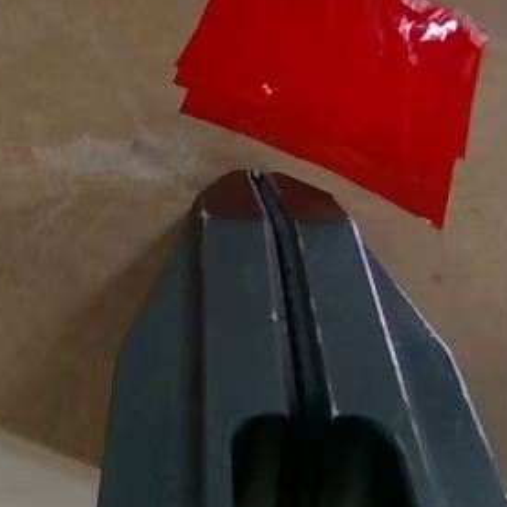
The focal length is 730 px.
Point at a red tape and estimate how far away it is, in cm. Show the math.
Position in the image: (313, 55)
Edge pixels: (210, 5), (467, 120)
Apparent size = √((467 - 210)² + (120 - 5)²) = 282 px
Actual size ≈ 4.6 cm
Depth = focal length · actual size / apparent size = 730 · 4.6 / 282 = 11.9 cm
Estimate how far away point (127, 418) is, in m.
0.06
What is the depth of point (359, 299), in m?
0.07
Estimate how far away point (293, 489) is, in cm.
6.1
